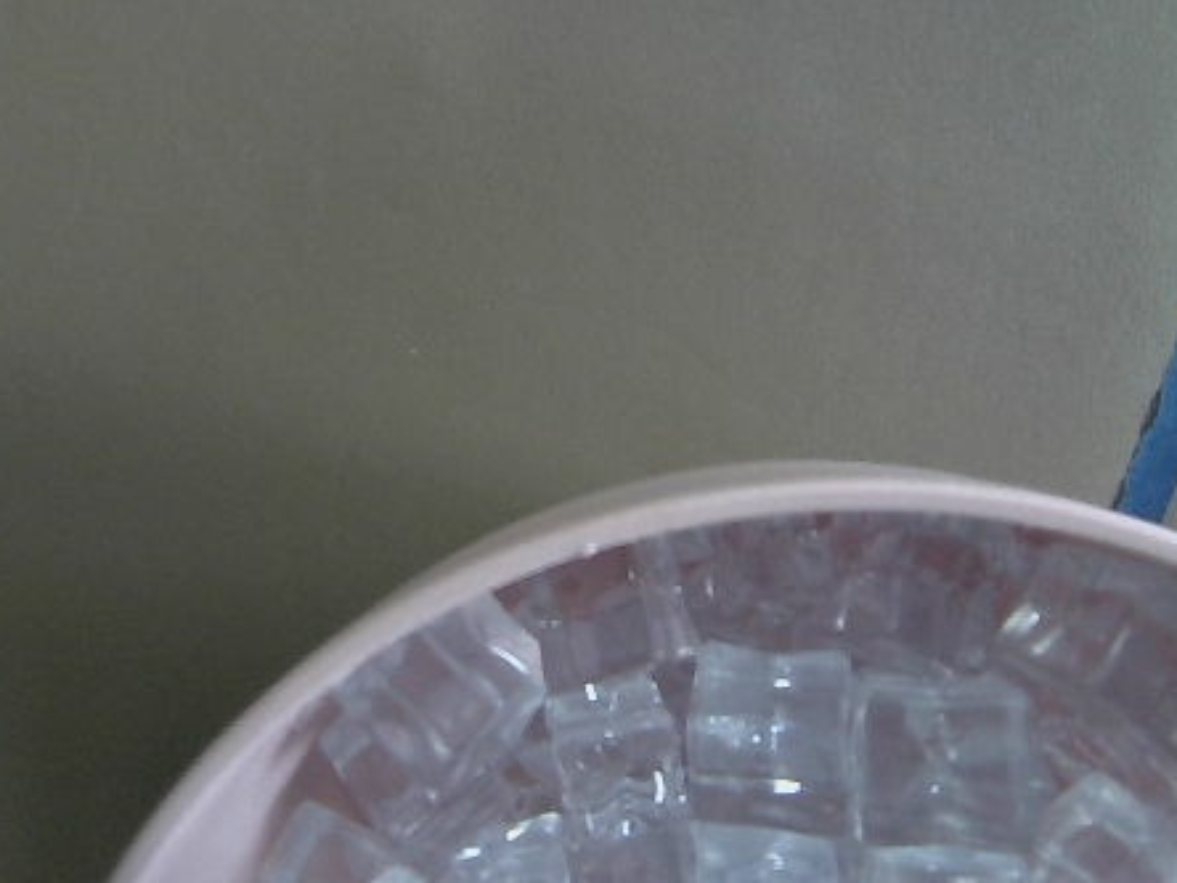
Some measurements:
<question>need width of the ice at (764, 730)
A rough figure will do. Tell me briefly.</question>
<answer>Looks like 2 cm.</answer>
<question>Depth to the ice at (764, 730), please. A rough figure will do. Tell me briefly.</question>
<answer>18 cm from the camera.</answer>
